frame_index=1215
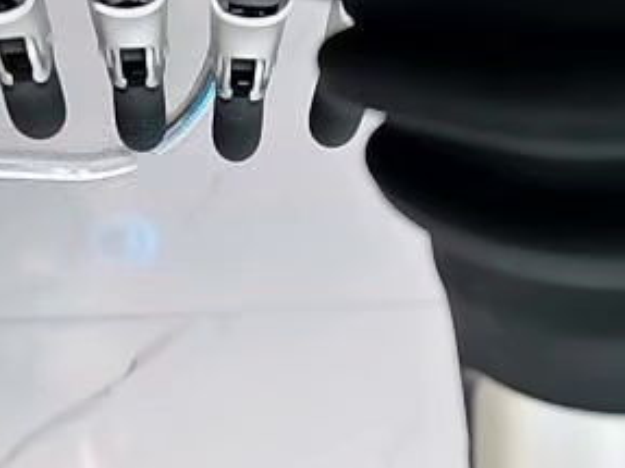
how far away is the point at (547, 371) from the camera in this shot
6.3 cm.
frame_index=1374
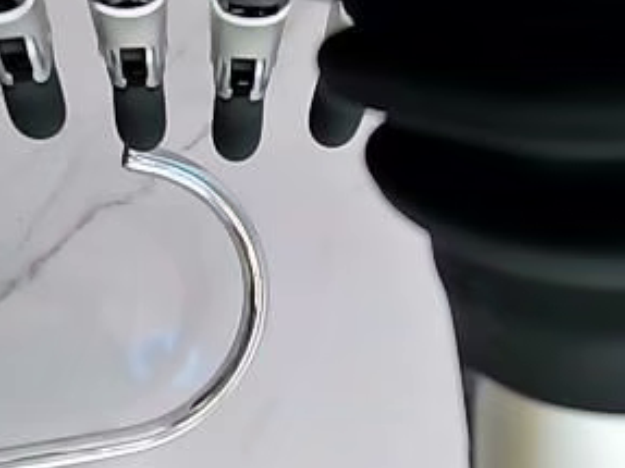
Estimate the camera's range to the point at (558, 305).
5.8 cm.
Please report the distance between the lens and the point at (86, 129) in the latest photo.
54.0 cm.
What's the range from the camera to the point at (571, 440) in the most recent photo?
6.3 cm.
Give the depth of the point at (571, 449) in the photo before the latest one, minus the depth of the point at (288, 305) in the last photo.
-53.4 cm.
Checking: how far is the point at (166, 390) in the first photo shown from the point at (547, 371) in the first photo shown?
55.4 cm.
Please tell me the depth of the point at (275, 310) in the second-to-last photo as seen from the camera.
61.4 cm.
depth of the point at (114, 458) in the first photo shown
56.8 cm.
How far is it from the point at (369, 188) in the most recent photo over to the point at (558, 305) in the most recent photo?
58.2 cm.
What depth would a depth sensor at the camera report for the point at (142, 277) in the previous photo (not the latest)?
55.9 cm.
